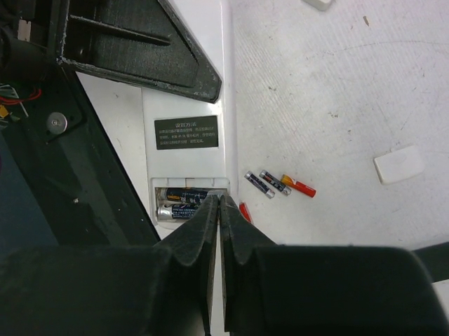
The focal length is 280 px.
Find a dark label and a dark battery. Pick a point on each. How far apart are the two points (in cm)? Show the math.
Dark label: at (197, 132), depth ≈ 14.9 cm
Dark battery: at (183, 195), depth ≈ 16.1 cm
Offset across the image ≈ 3.6 cm
Depth offset = 16.1 - 14.9 = 1.2 cm
Distance = √(offset across the image² + depth offset²) = √(3.6² + 1.2²) = 3.8 cm
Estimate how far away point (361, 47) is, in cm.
31.7
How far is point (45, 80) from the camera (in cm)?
36.3
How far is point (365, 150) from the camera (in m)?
0.324
